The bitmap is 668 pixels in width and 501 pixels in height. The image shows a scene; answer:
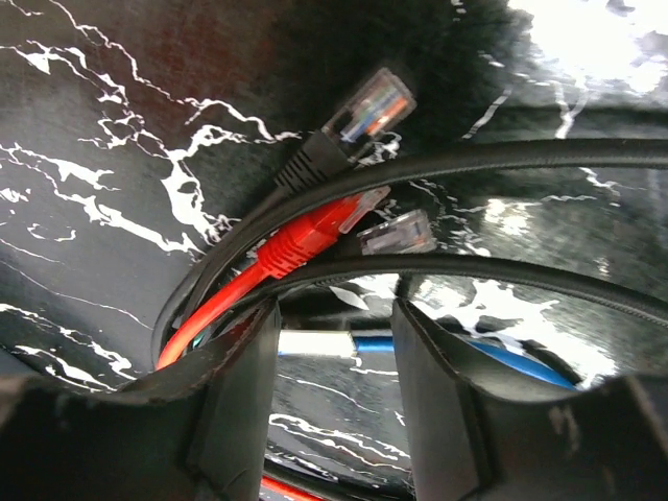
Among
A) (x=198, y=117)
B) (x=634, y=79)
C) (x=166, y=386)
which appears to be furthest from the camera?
(x=198, y=117)

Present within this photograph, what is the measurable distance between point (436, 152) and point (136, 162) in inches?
3.78

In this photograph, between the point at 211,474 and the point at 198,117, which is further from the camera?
the point at 198,117

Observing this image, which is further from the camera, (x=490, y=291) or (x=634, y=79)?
(x=490, y=291)

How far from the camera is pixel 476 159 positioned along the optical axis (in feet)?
0.316

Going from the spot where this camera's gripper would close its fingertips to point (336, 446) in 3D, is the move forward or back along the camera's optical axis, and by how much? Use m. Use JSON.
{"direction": "forward", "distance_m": 0.090}

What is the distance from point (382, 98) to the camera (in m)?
0.099

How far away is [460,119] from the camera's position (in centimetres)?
10.4

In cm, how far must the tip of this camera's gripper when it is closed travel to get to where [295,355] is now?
4.9

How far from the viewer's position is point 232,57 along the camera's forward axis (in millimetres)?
105

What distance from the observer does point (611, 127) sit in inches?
3.87

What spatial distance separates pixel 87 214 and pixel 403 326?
12.4 centimetres

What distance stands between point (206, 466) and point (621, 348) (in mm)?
146

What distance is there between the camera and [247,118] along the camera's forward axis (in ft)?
0.378

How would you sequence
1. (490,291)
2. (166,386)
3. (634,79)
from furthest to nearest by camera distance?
(490,291) → (634,79) → (166,386)

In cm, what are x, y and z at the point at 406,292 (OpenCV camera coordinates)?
(2.5, 1.4, 14.7)

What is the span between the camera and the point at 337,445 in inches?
9.35

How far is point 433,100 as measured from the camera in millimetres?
102

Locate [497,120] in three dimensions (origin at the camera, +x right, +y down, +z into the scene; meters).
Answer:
(0.040, -0.034, 0.102)

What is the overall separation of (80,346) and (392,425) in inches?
6.81

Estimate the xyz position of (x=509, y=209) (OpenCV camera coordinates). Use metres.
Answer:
(0.050, -0.013, 0.118)

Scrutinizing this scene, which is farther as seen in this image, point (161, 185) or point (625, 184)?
point (161, 185)

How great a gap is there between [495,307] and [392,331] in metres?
0.038

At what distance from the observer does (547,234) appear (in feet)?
0.396

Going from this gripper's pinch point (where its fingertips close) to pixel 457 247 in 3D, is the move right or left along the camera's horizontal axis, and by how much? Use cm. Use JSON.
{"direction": "right", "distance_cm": 4.0}

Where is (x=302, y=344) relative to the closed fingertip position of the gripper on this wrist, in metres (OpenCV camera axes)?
(-0.013, 0.018, 0.019)

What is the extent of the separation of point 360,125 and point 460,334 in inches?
3.66
